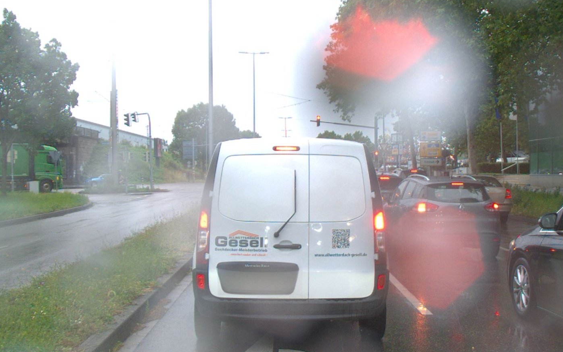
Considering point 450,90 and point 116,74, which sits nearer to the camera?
point 450,90

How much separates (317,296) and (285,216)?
2.27ft

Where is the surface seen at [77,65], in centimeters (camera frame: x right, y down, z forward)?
(-1038, -534, 3344)

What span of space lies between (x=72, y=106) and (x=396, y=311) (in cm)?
3055

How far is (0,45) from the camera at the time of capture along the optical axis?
31250 mm

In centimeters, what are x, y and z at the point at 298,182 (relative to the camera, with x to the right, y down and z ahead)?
(14, 5, 548)

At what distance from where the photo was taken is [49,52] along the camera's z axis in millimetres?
31911

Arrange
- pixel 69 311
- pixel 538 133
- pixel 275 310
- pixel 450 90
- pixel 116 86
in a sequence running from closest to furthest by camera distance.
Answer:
pixel 275 310 → pixel 69 311 → pixel 450 90 → pixel 538 133 → pixel 116 86

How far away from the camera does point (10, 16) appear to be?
31311 mm

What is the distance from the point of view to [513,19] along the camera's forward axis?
21149 millimetres

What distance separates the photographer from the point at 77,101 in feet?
105

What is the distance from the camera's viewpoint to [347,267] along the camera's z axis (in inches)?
215

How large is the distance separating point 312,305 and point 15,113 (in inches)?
1127

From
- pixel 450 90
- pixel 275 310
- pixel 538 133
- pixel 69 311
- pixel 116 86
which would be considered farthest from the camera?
pixel 116 86

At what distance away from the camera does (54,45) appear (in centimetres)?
3205

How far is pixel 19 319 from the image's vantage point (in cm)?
587

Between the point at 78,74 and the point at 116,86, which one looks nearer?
the point at 78,74

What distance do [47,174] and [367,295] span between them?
170ft

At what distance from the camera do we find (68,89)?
33.7 m

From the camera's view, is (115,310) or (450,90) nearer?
(115,310)

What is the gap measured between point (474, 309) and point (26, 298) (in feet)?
24.8

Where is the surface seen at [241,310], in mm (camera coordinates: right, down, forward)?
(-328, 1054, 5391)

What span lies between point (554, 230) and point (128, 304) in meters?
4.32
